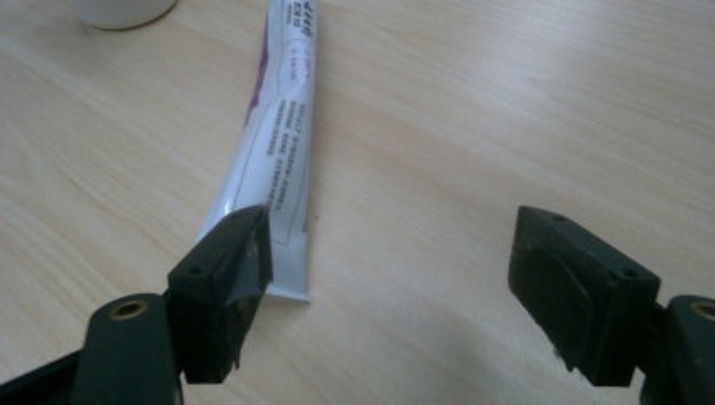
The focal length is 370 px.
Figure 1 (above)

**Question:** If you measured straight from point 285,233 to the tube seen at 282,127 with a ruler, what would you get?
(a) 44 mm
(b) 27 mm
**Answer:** a

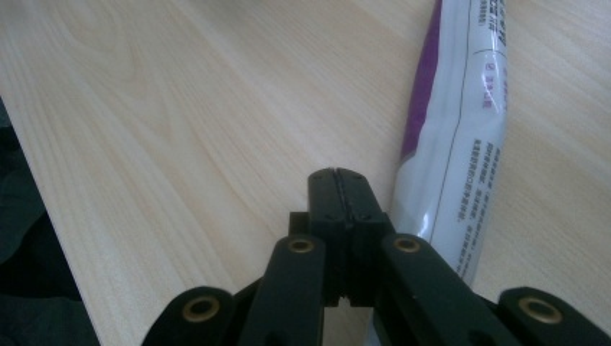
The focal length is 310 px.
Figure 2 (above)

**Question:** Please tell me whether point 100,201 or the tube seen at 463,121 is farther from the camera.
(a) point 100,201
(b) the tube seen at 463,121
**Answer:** a

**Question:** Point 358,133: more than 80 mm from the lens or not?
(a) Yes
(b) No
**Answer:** a

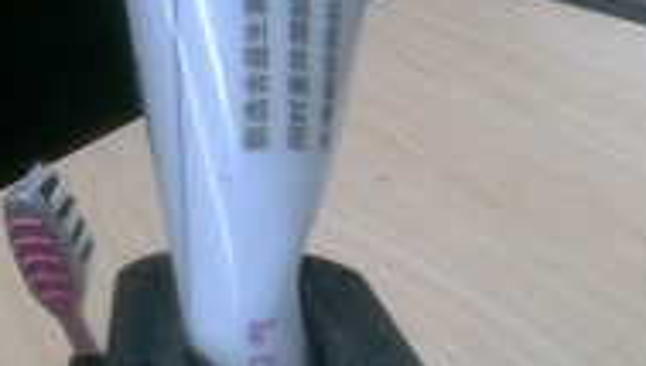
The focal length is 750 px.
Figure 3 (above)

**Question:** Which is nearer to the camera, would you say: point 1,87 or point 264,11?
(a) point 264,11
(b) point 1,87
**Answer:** a

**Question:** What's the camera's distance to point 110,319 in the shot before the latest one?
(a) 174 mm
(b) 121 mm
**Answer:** b

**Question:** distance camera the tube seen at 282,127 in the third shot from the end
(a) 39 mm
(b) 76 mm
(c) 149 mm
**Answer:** c

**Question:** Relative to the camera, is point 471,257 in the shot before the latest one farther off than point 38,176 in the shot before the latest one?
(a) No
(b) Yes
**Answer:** a

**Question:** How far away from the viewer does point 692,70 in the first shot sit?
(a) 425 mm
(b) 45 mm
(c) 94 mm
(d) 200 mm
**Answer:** d

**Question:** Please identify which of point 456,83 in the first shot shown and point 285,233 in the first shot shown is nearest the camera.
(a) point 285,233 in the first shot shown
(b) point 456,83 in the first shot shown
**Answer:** a

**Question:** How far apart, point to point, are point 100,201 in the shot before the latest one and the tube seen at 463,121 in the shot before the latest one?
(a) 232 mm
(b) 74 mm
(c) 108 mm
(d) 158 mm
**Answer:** d

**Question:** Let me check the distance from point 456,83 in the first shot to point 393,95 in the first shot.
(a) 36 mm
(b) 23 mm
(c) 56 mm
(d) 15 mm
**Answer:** a

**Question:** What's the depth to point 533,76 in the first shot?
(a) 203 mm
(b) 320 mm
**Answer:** a

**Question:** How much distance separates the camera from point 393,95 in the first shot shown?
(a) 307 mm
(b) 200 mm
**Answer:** b

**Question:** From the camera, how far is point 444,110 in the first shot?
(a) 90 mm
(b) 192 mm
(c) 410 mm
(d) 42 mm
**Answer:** b

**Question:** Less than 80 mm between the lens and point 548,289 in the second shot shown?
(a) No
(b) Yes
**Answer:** a

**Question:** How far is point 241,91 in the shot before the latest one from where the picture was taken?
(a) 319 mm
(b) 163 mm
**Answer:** b

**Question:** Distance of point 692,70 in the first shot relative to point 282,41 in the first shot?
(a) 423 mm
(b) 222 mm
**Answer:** b

